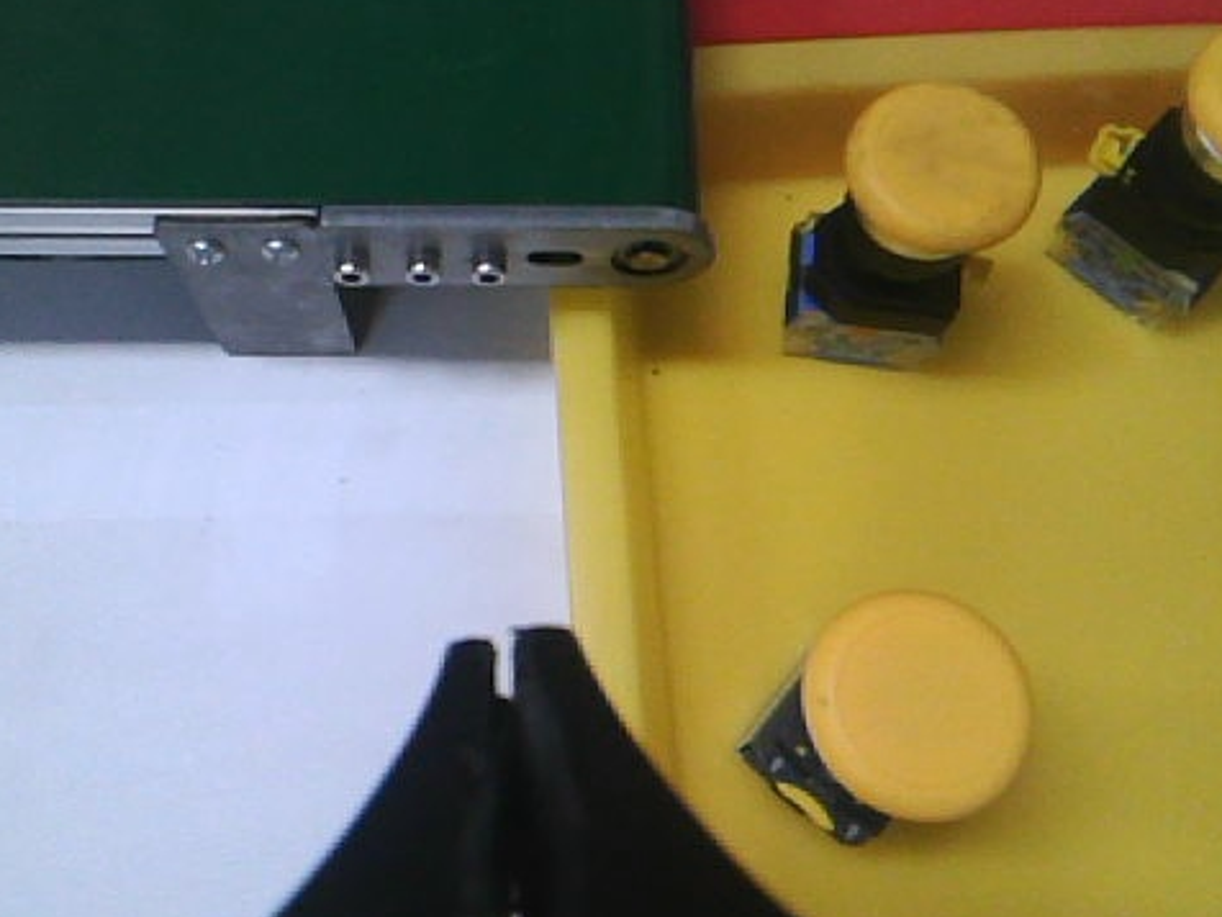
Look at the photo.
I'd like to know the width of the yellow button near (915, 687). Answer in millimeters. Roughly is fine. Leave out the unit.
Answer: 37
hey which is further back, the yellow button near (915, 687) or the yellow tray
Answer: yellow tray
